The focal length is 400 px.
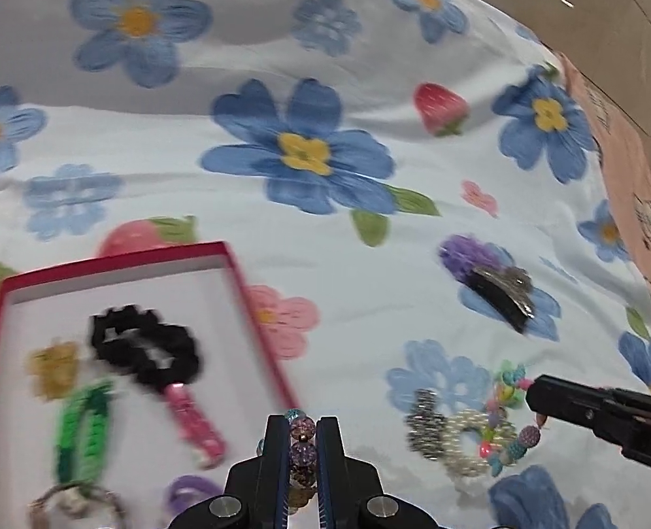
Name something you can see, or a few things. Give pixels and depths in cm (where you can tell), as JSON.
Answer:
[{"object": "pink clip", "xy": [195, 425], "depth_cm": 23.2}, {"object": "sparkly bead bracelet", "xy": [300, 452]}, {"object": "green clip", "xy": [83, 432], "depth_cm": 20.9}, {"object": "black scrunchie", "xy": [146, 344], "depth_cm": 27.6}]

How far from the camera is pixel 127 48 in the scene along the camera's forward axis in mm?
409

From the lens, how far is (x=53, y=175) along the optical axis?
1.233ft

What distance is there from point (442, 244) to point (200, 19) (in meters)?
0.43

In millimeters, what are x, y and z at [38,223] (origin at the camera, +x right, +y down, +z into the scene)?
(-302, -56, 350)

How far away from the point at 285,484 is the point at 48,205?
42.2 cm

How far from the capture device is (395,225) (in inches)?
19.56

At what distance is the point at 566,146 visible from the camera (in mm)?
694

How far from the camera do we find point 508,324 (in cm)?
42.4

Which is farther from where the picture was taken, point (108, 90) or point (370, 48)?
point (370, 48)

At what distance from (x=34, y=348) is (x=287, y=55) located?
497mm

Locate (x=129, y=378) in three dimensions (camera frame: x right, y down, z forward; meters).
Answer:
(-0.141, 0.078, 0.257)

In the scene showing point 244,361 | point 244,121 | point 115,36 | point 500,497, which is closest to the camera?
point 500,497

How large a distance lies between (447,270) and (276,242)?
210mm

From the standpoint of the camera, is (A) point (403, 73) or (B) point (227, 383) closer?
(B) point (227, 383)

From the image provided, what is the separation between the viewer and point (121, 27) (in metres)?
0.39

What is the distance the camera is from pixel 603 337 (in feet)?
1.60

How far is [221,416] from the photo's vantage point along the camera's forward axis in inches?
9.89
